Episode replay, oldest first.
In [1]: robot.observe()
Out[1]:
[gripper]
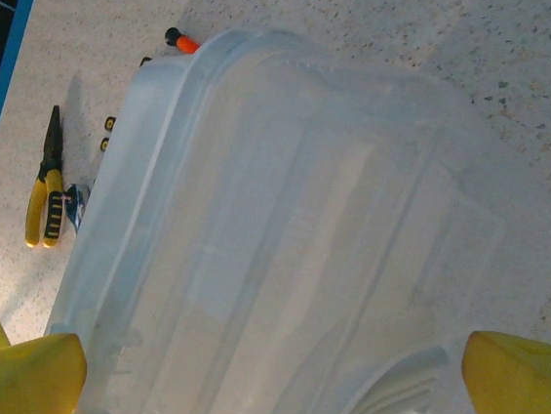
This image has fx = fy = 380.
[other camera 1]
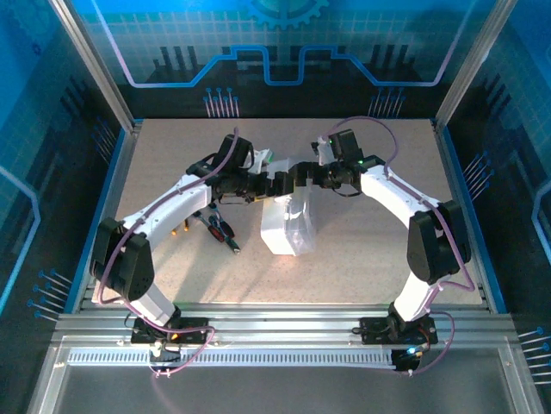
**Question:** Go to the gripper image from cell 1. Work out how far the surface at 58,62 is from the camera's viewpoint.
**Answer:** 46 cm, roughly.

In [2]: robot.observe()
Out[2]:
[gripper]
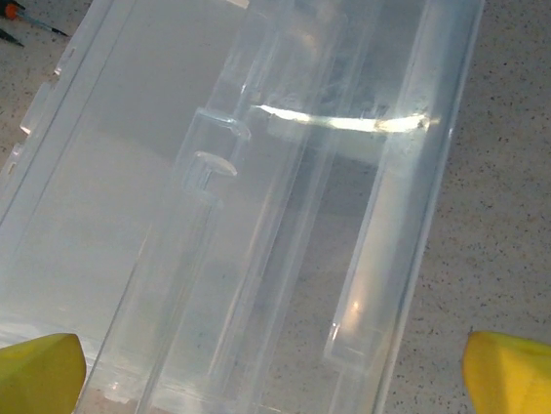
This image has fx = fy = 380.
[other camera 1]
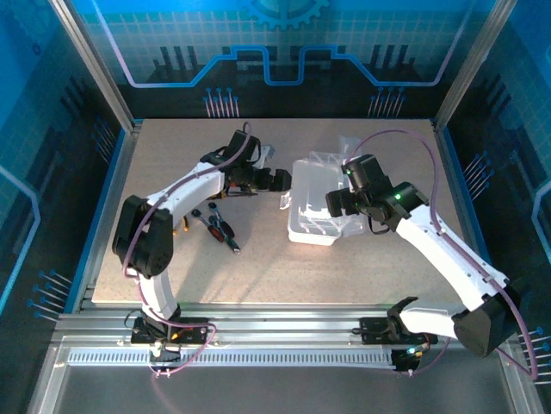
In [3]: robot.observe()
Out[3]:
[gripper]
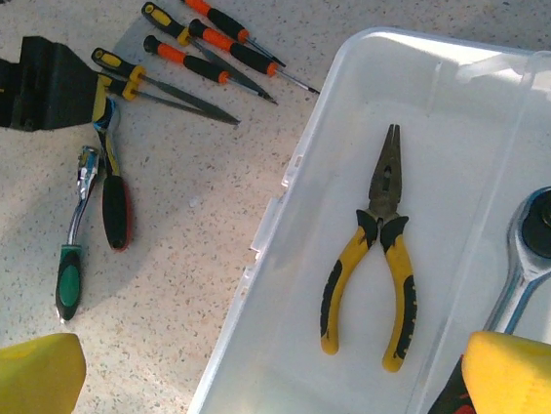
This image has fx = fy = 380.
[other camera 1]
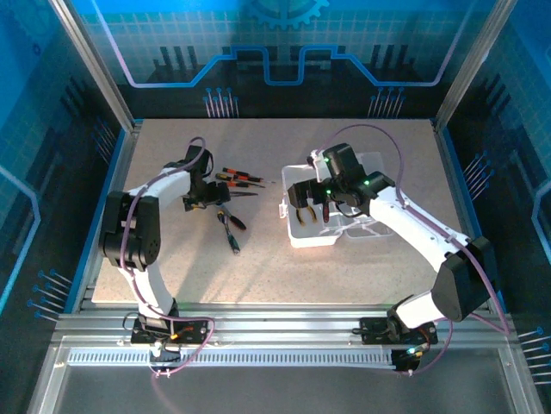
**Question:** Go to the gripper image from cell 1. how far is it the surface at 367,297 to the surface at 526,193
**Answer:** approx 9 cm

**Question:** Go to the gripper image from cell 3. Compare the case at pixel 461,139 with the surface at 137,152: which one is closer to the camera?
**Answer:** The case at pixel 461,139 is the nearer one.

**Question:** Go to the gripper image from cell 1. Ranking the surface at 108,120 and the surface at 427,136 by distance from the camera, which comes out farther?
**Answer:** The surface at 108,120, by depth.

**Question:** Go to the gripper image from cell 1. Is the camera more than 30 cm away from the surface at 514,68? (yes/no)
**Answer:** no

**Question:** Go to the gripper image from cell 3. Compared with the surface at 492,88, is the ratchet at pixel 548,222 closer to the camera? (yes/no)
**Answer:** yes

